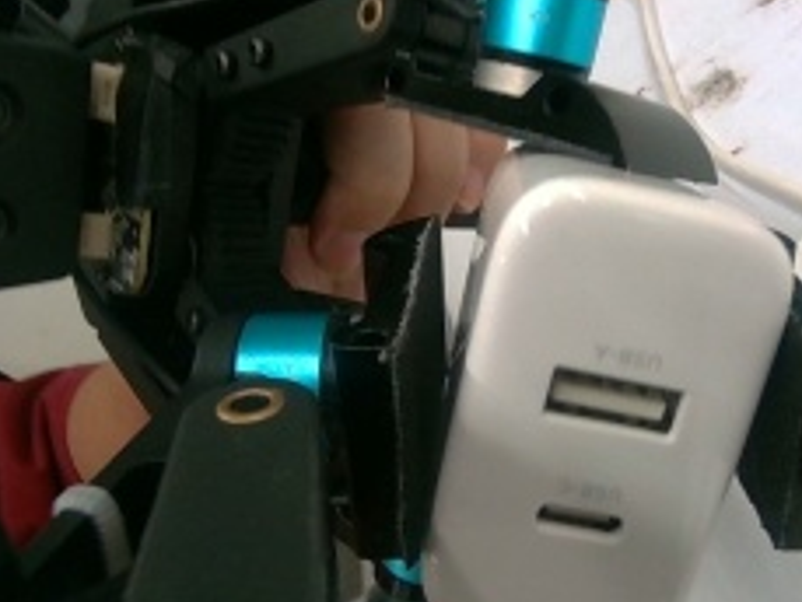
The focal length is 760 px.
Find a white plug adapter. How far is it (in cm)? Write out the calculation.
Position in the image: (628, 295)
Edge pixels: (453, 381), (740, 445)
Apparent size = √((740 − 453)² + (445 − 381)²) = 294 px
Actual size ≈ 3.5 cm
Distance from the camera = focal length × actual size ÷ apparent size = 760 × 3.5 ÷ 294 = 9.0 cm
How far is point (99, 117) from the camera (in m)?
0.145
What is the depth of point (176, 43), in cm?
13.8
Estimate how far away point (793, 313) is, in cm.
8.9
